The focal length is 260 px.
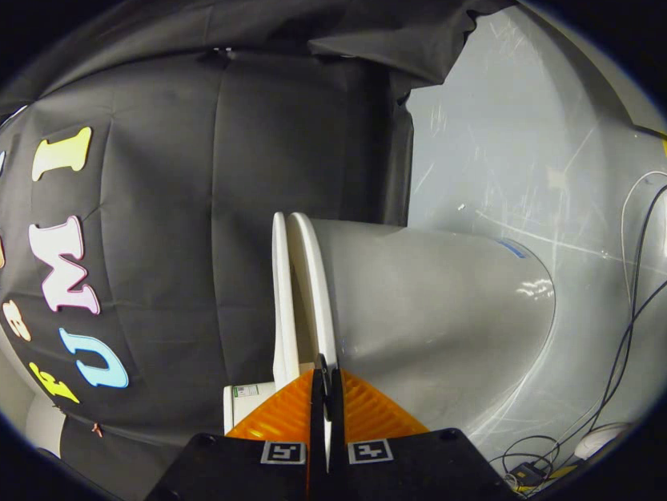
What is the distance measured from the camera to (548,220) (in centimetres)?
32.2

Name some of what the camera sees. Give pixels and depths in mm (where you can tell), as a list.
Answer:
- lid (280,301)
- scratched grey floor (513,148): 374 mm
- small white box (244,405)

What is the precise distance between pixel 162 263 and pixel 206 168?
32.4cm

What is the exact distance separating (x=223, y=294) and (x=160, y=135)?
558 mm

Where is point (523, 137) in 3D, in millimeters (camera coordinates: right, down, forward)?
(347, -243, 342)

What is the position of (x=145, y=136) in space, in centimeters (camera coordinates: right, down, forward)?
(-51.5, -37.2, 52.0)

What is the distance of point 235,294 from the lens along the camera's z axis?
706mm

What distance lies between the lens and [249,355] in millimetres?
762

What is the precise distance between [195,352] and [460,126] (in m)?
1.055

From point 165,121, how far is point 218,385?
0.996 m

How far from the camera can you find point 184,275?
0.651 m

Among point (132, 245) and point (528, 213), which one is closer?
point (528, 213)

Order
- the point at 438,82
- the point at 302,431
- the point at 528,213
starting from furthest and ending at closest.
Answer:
the point at 438,82
the point at 528,213
the point at 302,431

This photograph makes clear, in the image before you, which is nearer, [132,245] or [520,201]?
[520,201]

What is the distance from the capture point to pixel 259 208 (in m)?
0.671

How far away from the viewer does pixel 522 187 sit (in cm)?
37.2

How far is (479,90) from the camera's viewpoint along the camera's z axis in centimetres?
41.2

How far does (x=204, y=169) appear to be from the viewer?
1.978 ft
